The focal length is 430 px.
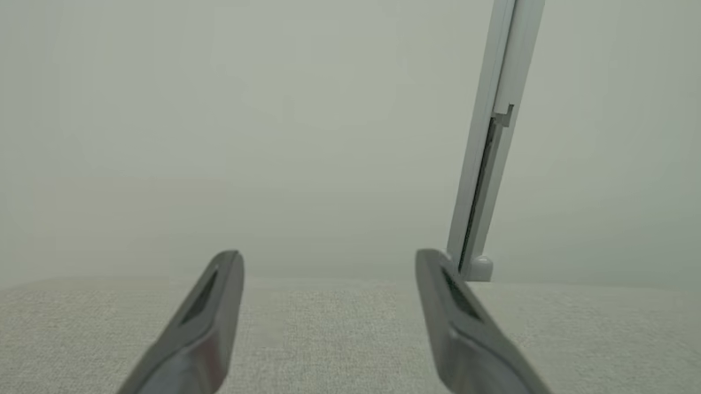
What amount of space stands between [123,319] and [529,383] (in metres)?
0.366

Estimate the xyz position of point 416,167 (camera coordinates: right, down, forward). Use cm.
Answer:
(11.3, -4.9, 73.6)

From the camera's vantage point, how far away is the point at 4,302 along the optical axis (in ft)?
1.246

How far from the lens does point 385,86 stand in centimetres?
68.9

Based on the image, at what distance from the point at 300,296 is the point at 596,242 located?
634 millimetres

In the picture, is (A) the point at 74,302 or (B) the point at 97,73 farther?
(B) the point at 97,73

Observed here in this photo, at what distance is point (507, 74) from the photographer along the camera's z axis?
692 millimetres

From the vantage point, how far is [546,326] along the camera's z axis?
0.374 m

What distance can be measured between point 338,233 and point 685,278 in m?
0.679

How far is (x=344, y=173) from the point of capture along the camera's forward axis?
2.400ft

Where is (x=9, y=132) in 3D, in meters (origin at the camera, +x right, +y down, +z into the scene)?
(-0.546, -0.105, 0.676)

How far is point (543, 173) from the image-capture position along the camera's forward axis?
743 mm

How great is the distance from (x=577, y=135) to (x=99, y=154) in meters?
0.782

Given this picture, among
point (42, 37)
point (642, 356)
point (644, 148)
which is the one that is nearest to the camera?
point (642, 356)

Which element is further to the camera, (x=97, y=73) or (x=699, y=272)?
(x=699, y=272)

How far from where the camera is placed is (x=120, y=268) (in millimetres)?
771

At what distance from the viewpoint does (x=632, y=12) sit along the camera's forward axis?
65.8cm

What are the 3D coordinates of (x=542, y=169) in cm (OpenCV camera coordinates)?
(32.7, -4.6, 74.1)

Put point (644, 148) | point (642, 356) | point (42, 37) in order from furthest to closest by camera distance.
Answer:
1. point (644, 148)
2. point (42, 37)
3. point (642, 356)

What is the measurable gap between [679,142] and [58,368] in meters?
0.901

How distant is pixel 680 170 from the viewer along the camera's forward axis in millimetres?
745

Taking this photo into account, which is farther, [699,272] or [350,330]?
[699,272]

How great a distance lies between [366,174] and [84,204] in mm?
486
